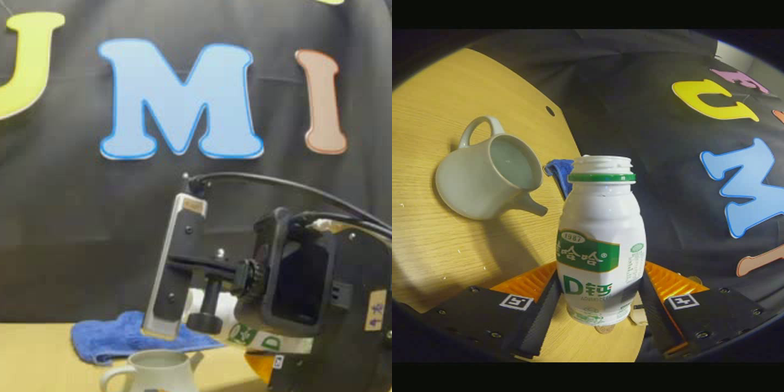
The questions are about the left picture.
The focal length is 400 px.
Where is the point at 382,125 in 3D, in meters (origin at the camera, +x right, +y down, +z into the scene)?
(0.529, -0.228, 1.017)

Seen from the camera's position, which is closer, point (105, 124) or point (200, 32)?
point (105, 124)

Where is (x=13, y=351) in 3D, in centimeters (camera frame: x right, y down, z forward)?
(-29.6, 29.2, 56.3)

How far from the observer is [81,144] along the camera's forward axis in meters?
0.800

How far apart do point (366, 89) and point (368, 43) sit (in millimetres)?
189

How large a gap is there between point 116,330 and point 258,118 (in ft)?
2.034

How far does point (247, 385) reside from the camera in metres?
0.448

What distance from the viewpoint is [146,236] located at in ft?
2.704

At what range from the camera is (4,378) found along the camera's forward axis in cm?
44.1

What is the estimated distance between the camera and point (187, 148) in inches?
33.93

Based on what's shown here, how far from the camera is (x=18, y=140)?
30.07 inches

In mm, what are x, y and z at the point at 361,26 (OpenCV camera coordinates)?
(546, -610, 1080)

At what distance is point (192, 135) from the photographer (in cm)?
86.9

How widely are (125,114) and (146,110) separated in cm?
4.8

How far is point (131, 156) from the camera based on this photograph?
0.826 meters

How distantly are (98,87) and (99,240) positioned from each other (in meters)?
0.375

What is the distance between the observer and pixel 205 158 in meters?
0.872

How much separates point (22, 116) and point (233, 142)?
1.517 ft

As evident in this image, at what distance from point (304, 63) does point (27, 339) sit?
98.5 centimetres

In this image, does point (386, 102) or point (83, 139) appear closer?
point (83, 139)

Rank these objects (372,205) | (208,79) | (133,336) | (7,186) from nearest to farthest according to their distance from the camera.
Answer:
(133,336)
(7,186)
(208,79)
(372,205)

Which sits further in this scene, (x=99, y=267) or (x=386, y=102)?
(x=386, y=102)

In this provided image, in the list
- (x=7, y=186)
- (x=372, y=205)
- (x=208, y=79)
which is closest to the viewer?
(x=7, y=186)
